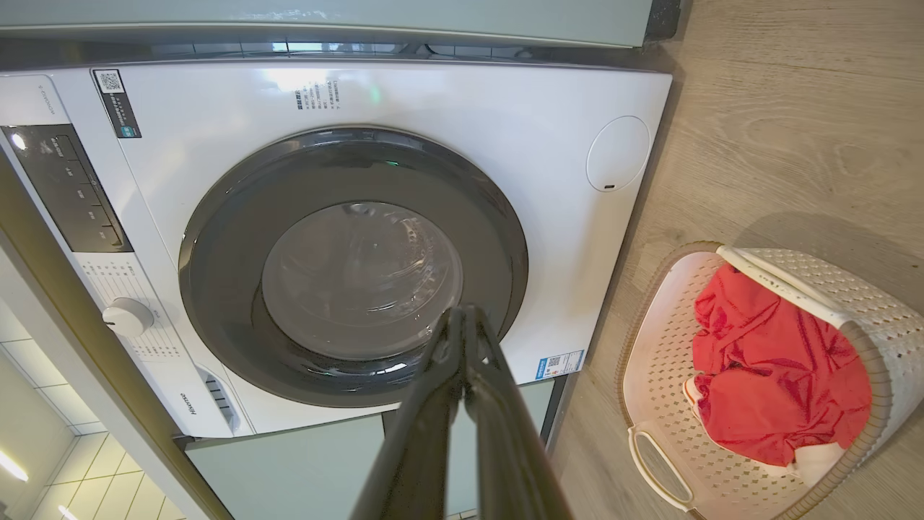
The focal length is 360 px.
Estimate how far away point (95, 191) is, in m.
0.40
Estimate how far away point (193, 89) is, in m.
0.38
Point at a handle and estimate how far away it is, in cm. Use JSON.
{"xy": [797, 291], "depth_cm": 27.0}
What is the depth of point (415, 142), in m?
0.42
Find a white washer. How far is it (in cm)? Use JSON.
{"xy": [434, 178], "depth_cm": 45.2}
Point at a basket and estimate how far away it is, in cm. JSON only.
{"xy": [733, 492], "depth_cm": 40.0}
